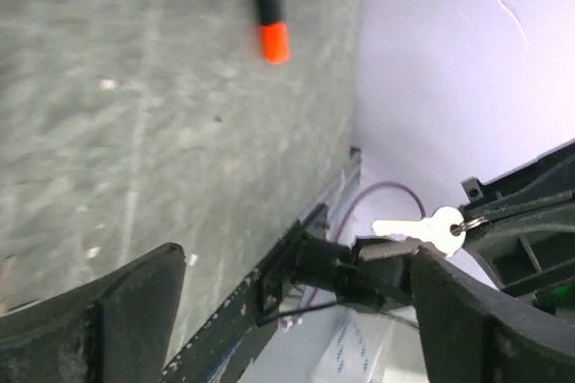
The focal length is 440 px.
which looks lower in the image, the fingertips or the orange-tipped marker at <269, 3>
The fingertips are lower in the image.
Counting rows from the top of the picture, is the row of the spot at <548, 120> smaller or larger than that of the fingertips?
The row number is smaller for the spot at <548, 120>.
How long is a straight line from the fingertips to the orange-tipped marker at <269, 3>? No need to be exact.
It's 11 inches.
